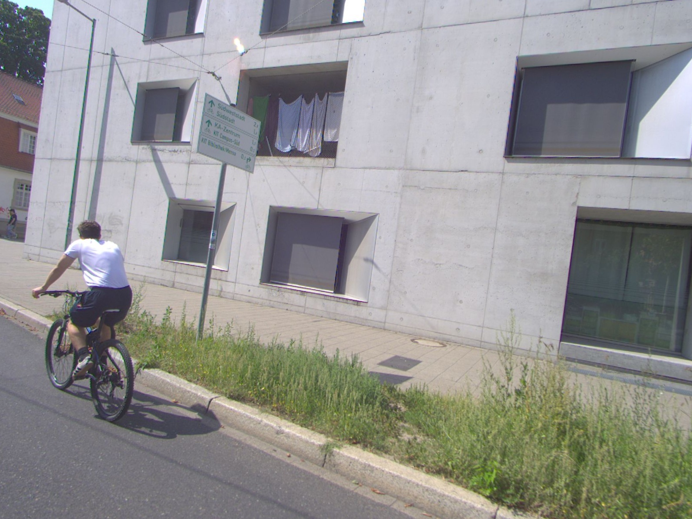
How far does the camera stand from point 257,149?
20.9ft

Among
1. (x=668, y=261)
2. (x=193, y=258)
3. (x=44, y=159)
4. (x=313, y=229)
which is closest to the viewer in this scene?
(x=668, y=261)

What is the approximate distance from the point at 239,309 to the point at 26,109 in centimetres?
3012

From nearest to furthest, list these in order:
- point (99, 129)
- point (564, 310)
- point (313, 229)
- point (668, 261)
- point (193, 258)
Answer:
point (564, 310) → point (668, 261) → point (313, 229) → point (193, 258) → point (99, 129)

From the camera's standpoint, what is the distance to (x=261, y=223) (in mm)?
11967

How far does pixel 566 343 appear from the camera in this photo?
27.8 feet

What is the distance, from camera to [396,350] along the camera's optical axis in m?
7.91

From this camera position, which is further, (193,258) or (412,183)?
(193,258)

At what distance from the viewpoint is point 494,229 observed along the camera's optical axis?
917 centimetres

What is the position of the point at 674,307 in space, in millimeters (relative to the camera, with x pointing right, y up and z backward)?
(6985, -974, -8886)

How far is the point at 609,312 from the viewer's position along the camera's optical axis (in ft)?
31.0

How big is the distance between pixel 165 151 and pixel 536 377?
12424 millimetres

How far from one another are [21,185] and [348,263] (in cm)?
3318

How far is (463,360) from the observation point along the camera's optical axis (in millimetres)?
7777

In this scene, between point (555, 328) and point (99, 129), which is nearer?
point (555, 328)

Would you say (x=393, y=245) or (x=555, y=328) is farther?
(x=393, y=245)

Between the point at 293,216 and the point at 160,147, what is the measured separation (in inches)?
218

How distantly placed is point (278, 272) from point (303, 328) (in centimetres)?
315

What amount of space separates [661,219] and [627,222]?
2.81 feet

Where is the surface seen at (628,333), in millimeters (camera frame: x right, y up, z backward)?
(6239, -1584, -9259)

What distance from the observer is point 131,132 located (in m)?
14.7

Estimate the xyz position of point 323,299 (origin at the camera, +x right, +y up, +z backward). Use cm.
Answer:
(-59, -100, -1093)

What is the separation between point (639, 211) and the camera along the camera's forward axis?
801 cm
